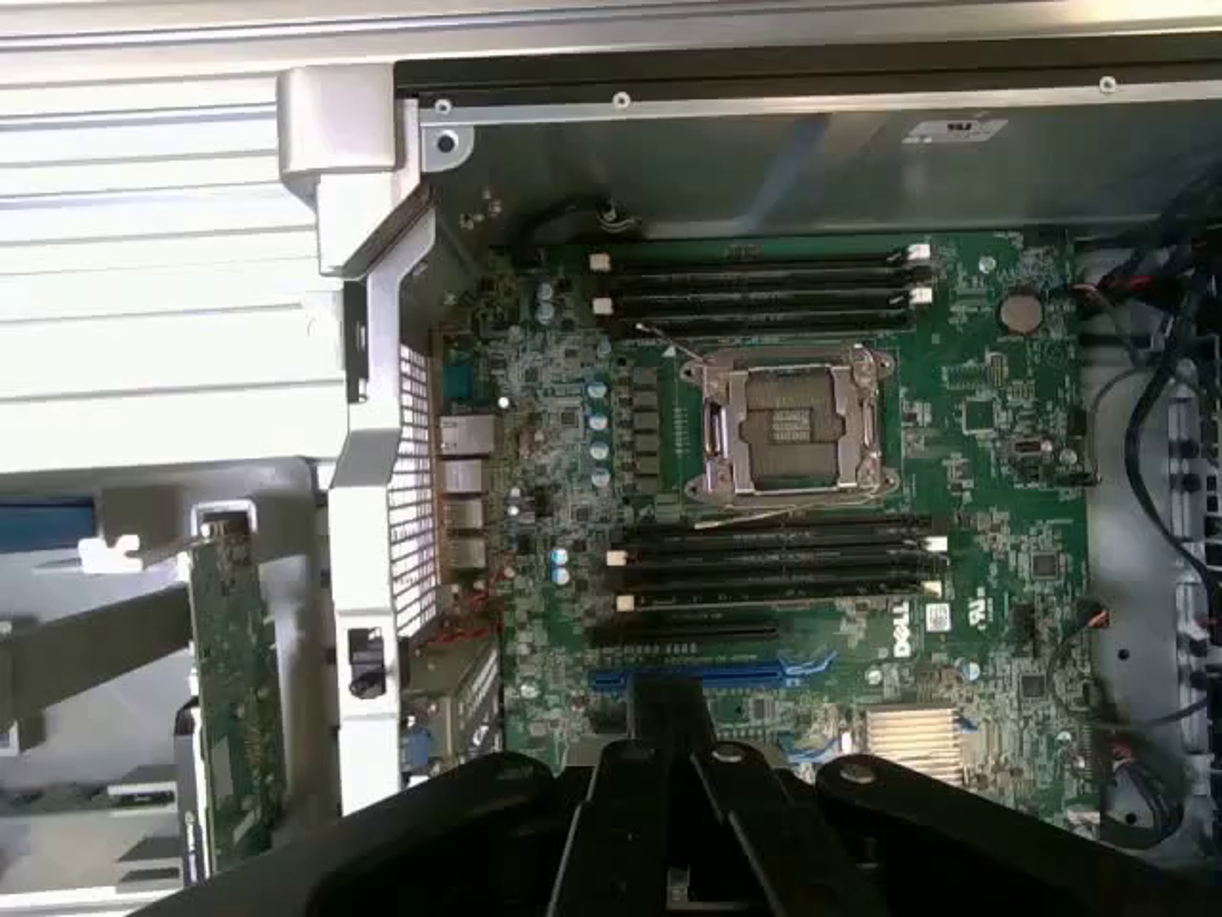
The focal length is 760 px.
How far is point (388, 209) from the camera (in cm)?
21.3
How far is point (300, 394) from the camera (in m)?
0.380
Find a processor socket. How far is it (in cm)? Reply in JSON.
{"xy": [791, 411], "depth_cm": 35.8}
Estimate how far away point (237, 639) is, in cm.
32.6
